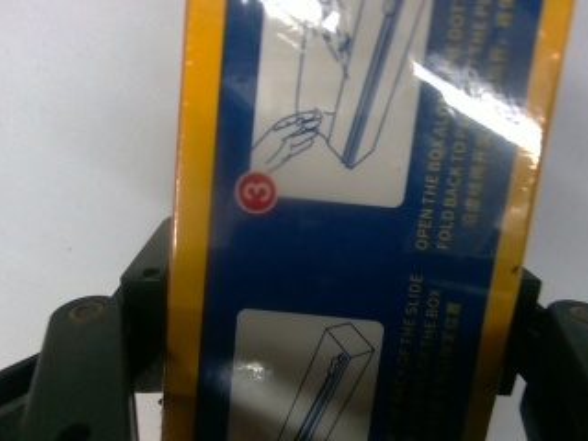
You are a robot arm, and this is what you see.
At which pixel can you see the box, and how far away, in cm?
(359,228), 6.7 cm
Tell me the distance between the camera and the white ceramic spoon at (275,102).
White ceramic spoon not visible
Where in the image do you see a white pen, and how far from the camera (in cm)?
White pen not visible
